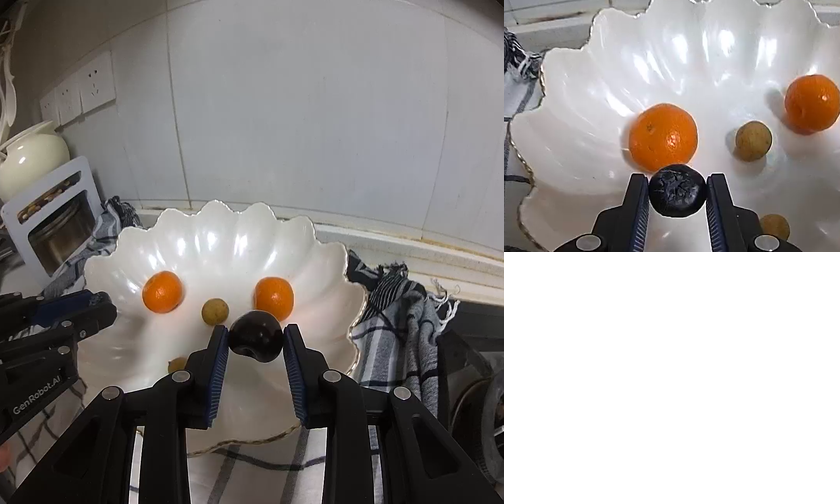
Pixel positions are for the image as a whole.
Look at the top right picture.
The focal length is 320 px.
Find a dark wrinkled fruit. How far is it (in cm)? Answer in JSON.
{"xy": [678, 196], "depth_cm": 11.5}
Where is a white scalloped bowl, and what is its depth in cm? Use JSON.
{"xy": [707, 60], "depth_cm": 28.0}
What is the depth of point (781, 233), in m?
0.166
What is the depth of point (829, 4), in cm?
31.8
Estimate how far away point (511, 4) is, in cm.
28.4
